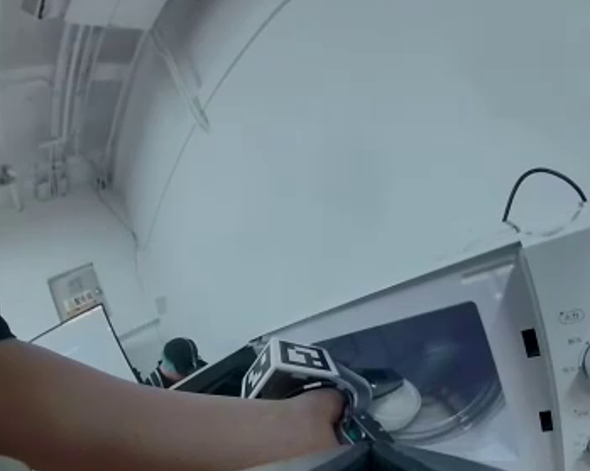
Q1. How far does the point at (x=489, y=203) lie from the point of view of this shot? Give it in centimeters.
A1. ~54.1 centimeters

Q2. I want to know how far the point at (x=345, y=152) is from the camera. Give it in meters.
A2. ~0.829 meters

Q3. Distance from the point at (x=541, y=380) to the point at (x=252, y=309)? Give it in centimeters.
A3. ~132.9 centimeters

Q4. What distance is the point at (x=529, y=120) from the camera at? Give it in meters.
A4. ~0.453 meters

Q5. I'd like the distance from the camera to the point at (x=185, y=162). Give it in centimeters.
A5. ~156.0 centimeters

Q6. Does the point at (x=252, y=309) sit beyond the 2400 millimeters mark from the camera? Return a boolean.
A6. false

